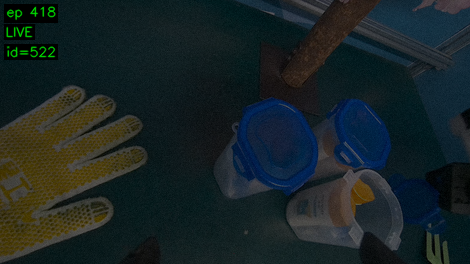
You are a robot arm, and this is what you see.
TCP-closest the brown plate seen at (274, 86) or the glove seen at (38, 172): glove
